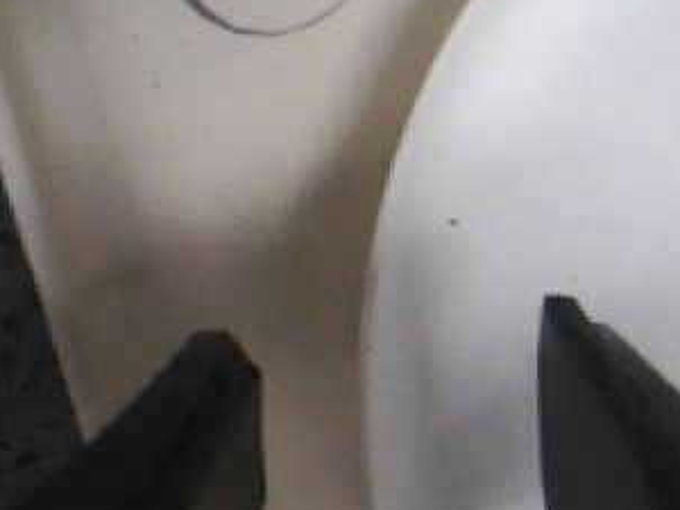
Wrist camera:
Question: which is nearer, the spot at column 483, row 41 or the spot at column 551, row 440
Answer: spot at column 551, row 440

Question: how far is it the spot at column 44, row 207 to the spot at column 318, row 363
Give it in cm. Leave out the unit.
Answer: 4

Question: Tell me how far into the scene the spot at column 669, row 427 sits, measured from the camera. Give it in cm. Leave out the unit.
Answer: 10

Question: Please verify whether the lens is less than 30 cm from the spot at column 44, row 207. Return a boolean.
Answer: true

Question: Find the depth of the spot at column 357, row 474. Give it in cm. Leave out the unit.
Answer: 16

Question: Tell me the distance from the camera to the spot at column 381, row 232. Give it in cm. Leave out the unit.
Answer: 15

